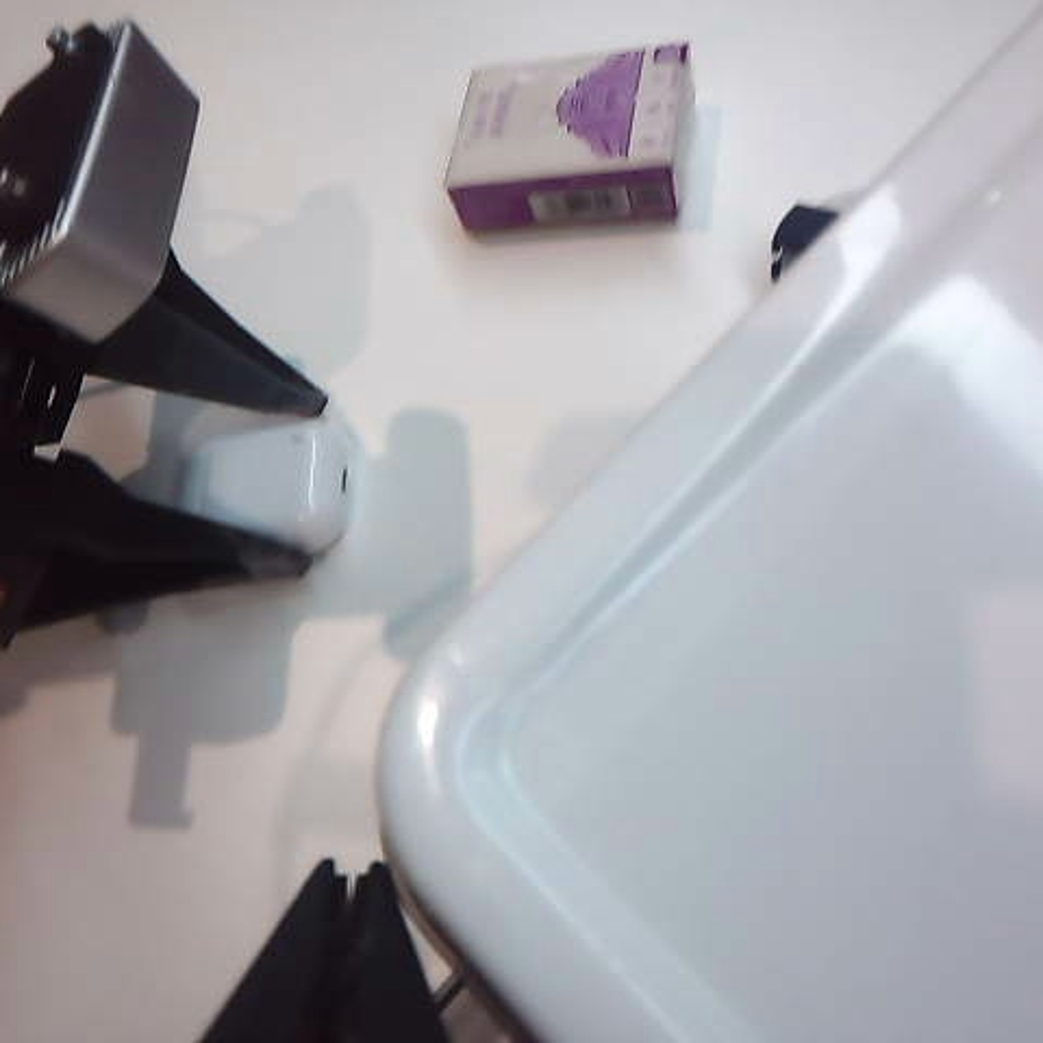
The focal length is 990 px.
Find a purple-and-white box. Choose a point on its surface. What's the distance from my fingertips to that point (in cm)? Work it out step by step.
Where the fingertips would meet: pixel (354, 903), depth: about 9.6 cm
Purple-and-white box: pixel (570, 137), depth: about 31.5 cm
Forward = object depth - fingertip depth = 31.5 - 9.6 = 21.9 cm
Right of the fingertips: about 4.8 cm
Down from the fingertips: about -15.8 cm
Straight-line distance = sqrt(forward^2 + right^2 + down^2) = sqrt(21.9^2 + 4.8^2 + (-15.8)^2) = 27.4 cm
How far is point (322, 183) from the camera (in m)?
0.385
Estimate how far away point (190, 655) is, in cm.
30.0
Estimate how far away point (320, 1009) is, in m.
0.084
